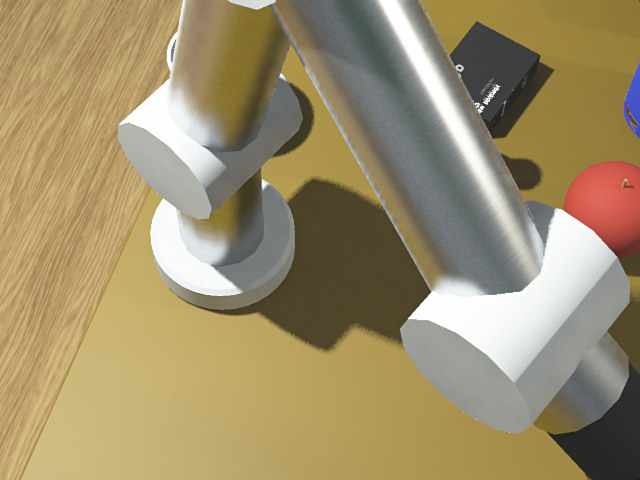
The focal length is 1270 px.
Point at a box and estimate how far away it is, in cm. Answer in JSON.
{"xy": [493, 70], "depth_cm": 117.4}
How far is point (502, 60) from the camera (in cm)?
118.0
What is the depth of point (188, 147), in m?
0.891
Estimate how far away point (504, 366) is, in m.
0.694
